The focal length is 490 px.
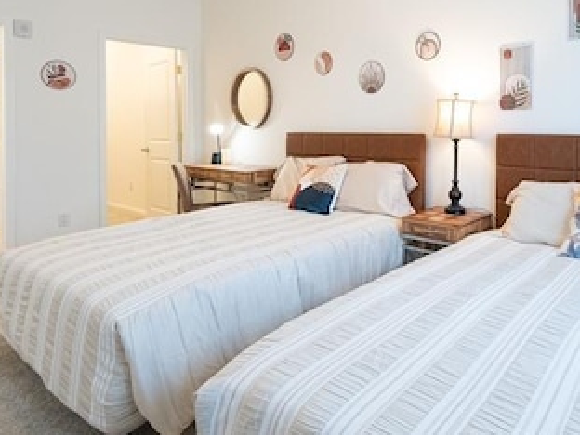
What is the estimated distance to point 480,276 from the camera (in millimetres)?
1910

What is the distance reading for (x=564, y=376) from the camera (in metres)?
1.11

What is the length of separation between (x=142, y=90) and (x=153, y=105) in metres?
0.36

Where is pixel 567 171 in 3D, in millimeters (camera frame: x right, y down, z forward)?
(1606, -263, 2579)

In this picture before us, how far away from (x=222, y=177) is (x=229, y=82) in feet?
3.80

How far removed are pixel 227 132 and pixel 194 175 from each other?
0.60 m

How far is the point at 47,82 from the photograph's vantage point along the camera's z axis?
15.7ft

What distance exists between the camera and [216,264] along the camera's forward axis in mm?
2321

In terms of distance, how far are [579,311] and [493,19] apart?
2.20 m

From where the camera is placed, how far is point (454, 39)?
125 inches

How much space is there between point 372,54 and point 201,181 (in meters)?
2.28

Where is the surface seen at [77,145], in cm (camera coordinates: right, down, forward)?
(-183, -65, 502)

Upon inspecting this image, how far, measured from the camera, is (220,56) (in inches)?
209

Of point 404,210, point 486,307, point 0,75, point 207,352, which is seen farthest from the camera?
point 0,75

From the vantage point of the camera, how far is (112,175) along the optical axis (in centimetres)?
722

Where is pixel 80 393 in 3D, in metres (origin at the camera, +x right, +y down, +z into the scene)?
(-0.75, 0.66, 2.11)

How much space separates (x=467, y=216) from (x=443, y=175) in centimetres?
49

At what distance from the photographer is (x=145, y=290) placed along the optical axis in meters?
2.09

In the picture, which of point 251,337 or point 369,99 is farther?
point 369,99

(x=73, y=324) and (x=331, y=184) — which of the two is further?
(x=331, y=184)

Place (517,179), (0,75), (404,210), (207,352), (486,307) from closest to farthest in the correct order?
(486,307), (207,352), (517,179), (404,210), (0,75)

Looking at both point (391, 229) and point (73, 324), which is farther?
point (391, 229)

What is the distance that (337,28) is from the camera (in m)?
4.00
